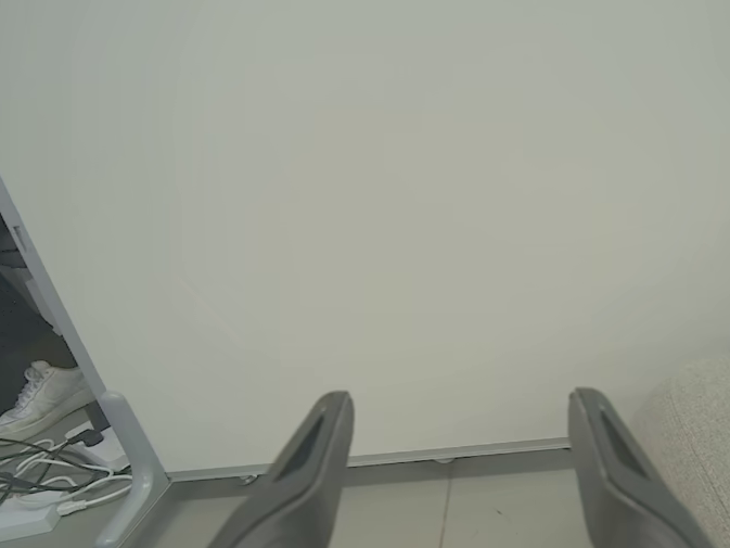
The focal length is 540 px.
Operator: The spot at pixel (594, 137) is how far from the camera in mm? Digits only.
Robot: 629
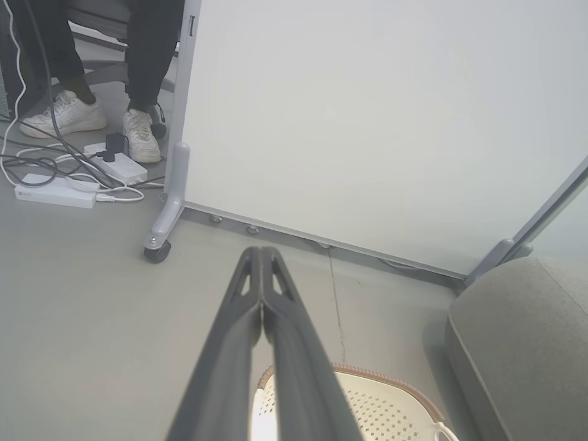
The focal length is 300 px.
Operator: The spot at pixel (343, 305) is how far from the camera in mm? Digits only.
Robot: 819
